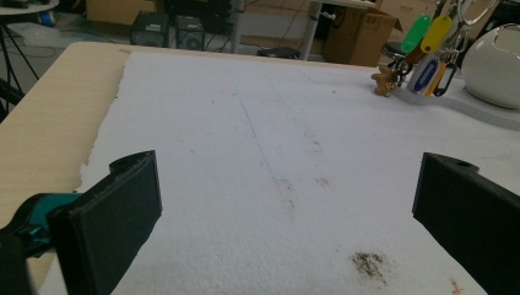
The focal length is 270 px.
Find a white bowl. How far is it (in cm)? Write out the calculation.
Pixel: (492, 59)
Opposite edges: (490, 31), (490, 102)
Apparent span = 102 - 31 = 71 px
Real span: about 10.9 cm
Distance = focal length * real span / apparent span = 270 * 10.9 / 71 = 41.5 cm
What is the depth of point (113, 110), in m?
0.252
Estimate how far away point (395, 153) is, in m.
0.282
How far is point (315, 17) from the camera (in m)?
1.905
